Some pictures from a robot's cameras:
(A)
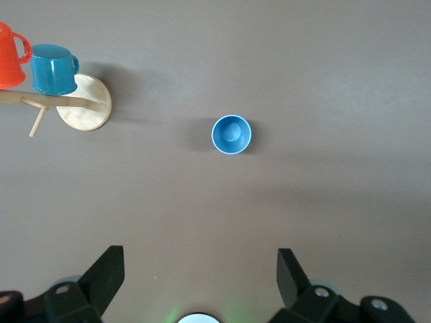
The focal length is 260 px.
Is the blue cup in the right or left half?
left
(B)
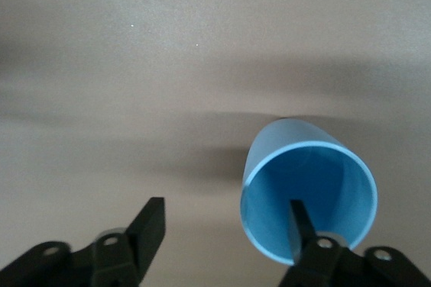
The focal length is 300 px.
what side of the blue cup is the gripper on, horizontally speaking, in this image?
left
